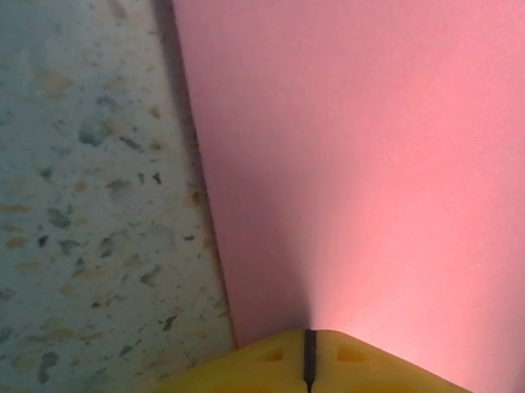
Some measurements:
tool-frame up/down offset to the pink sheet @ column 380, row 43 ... up by 5.9 cm
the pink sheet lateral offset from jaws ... right by 1.1 cm
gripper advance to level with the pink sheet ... 0.9 cm
